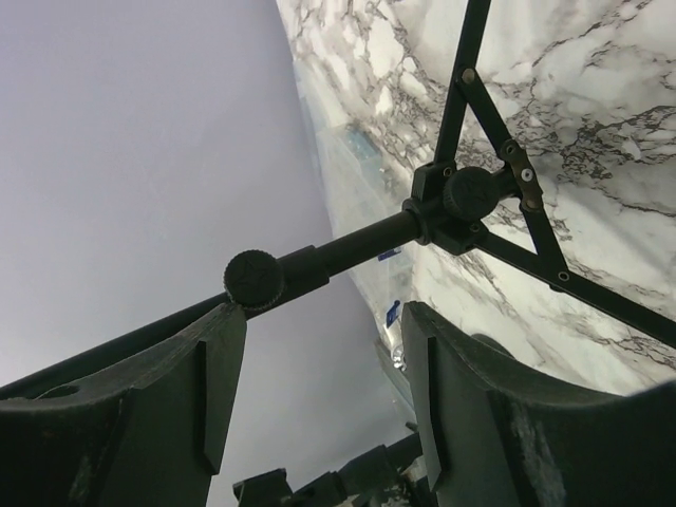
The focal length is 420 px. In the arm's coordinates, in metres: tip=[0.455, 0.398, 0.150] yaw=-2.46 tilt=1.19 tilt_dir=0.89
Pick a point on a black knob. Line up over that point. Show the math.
Black knob: pixel (255, 275)
Where the gripper would land: (543, 222)
Error right in the picture: about -0.022 m
Error up in the picture: about 0.003 m
Picture right, in the arm's axes = (cos(yaw), sin(yaw)) = (cos(-2.46), sin(-2.46)) = (-0.777, -0.630)
Picture up, in the arm's axes = (-sin(yaw), cos(yaw)) = (0.630, -0.777)
Move = error right * picture right + error up * picture up = -0.022 * (-0.777, -0.630) + 0.003 * (0.630, -0.777) = (0.019, 0.012) m
New position = tip + move = (0.455, 0.398) + (0.019, 0.012) = (0.474, 0.410) m
Distance to move = sqrt(0.019^2 + 0.012^2) = 0.022 m
Lined up already (within 0.02 m)? 0.022 >= 0.02, so no
